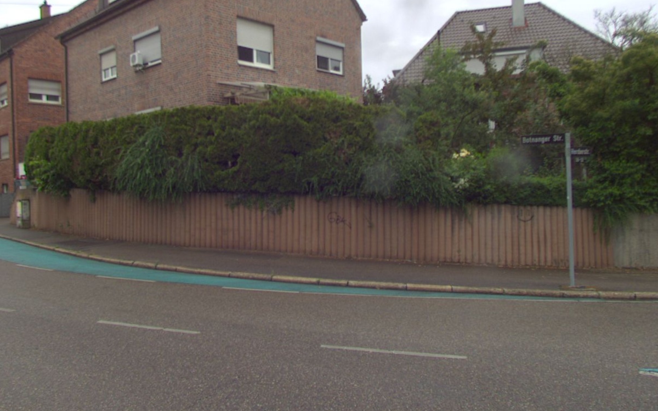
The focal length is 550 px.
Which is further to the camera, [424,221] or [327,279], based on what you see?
[424,221]

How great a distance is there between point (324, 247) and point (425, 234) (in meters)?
2.63

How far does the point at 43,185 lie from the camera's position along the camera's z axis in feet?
62.0

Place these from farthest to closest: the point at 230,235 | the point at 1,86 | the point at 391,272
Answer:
the point at 1,86, the point at 230,235, the point at 391,272

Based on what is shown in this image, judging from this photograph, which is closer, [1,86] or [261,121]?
[261,121]

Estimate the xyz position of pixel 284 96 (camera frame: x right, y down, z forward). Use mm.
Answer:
(-1193, -2840, 14521)

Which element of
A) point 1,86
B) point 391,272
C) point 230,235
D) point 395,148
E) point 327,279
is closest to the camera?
point 327,279

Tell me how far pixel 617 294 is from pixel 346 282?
489 centimetres

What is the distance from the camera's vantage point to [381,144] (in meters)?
14.3

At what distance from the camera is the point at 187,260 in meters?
13.4

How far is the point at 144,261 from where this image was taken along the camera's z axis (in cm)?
1335

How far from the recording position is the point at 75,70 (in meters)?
23.6

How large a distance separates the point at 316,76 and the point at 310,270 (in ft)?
37.4

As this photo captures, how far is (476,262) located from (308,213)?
178 inches

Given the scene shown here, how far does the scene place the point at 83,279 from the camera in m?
10.6

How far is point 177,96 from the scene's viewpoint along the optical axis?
61.2ft

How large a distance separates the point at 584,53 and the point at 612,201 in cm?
389

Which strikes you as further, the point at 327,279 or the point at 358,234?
the point at 358,234

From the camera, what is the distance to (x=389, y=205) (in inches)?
569

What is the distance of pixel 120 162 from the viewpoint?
15.9 metres

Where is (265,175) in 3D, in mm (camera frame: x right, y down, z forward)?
(-1722, -791, 14583)

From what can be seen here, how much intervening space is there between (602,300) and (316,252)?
6.91 meters

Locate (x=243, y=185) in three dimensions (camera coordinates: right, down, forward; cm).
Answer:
(-236, -53, 1483)
